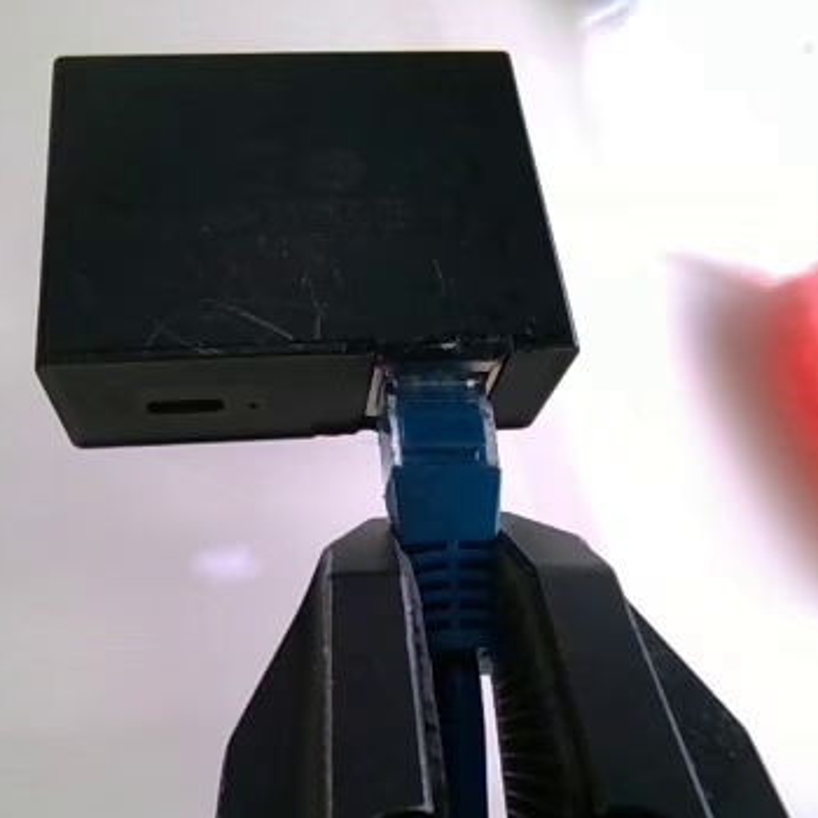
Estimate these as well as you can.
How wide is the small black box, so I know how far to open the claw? 0.054 m
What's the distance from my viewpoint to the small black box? 0.097 m
